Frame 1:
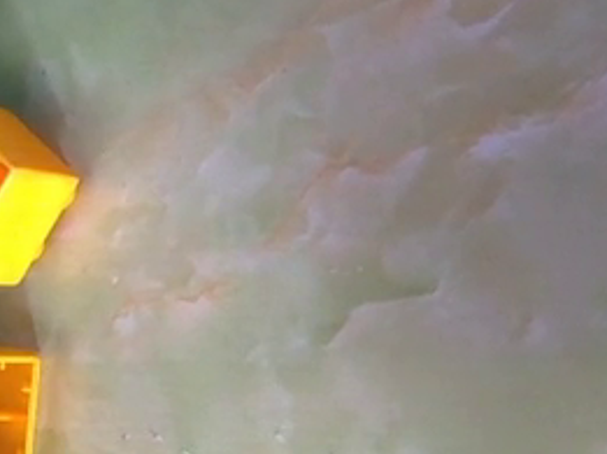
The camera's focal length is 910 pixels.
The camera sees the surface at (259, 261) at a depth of twenty centimetres.
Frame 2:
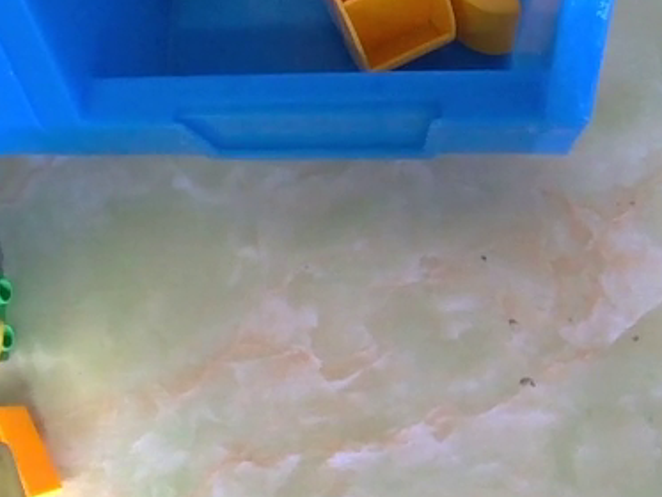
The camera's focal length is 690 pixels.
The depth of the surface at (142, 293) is twenty-four centimetres.
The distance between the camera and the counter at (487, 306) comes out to twenty-three centimetres.
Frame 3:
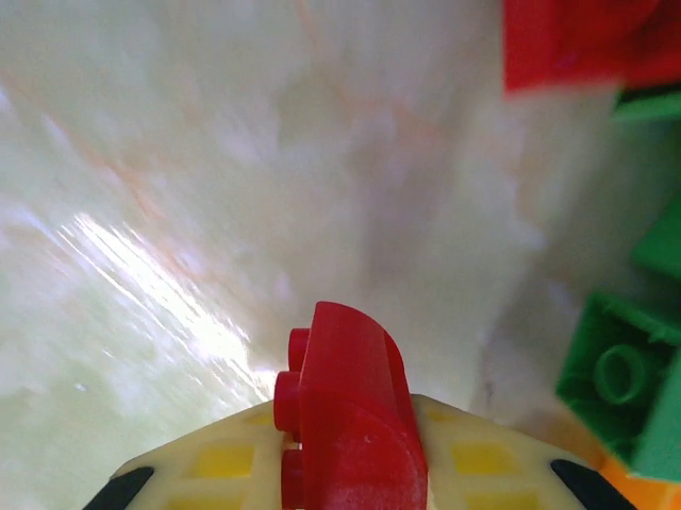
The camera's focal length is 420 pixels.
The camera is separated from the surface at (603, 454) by twelve centimetres.
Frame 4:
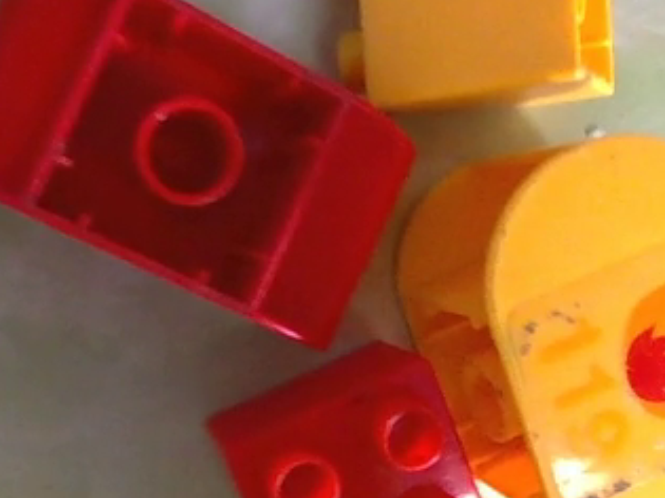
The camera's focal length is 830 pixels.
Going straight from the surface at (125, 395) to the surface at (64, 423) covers one centimetre.
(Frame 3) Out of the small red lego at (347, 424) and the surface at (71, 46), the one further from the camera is the surface at (71, 46).
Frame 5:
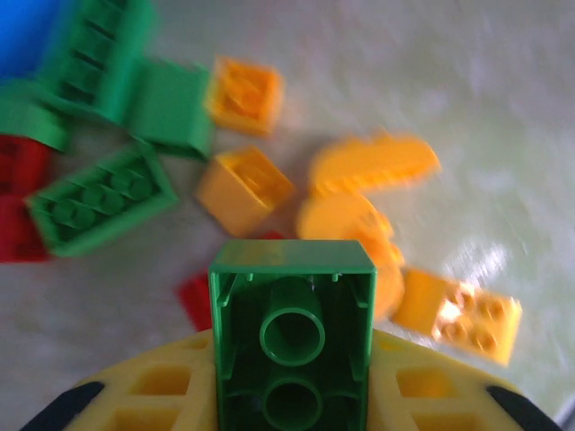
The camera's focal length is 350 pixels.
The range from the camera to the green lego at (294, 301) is seven centimetres.
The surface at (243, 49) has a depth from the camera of twenty-one centimetres.
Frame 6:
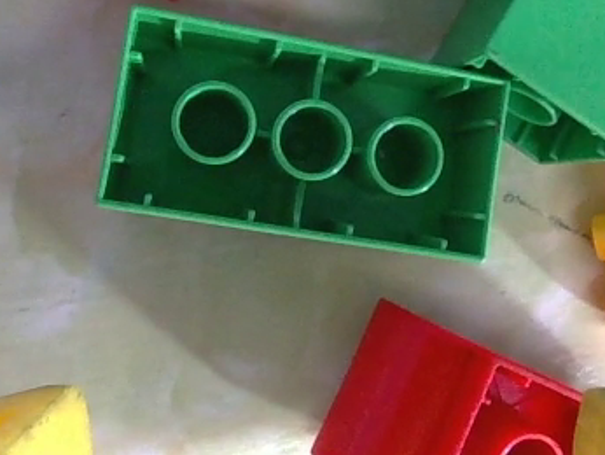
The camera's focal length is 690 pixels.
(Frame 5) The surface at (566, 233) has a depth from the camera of twenty centimetres.
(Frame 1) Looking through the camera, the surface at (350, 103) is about nineteen centimetres away.
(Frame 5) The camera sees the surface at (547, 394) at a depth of nineteen centimetres.
